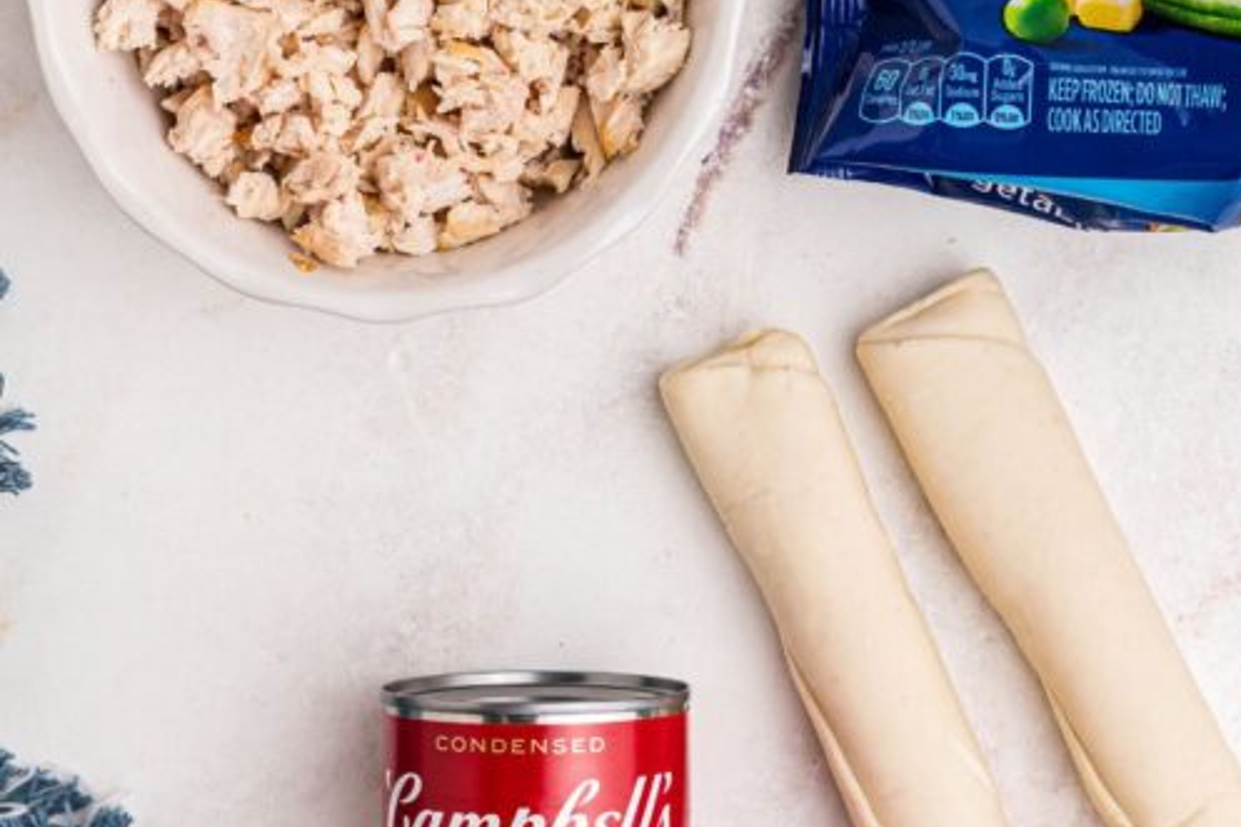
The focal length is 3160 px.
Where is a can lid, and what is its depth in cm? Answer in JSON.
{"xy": [533, 695], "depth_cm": 66.2}
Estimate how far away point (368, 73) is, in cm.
65.8
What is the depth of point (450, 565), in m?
0.708
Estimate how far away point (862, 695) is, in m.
0.686
